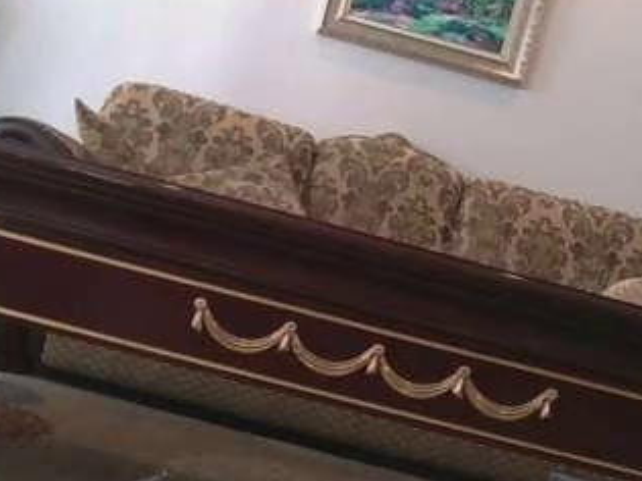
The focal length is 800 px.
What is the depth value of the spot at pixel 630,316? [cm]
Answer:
93.2 cm, roughly.
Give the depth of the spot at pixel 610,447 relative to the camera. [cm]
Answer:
It's 96.4 cm away.
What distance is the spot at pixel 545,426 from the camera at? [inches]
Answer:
That's 37.9 in.
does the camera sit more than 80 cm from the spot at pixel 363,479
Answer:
Yes
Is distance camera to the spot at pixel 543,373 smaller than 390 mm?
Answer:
No
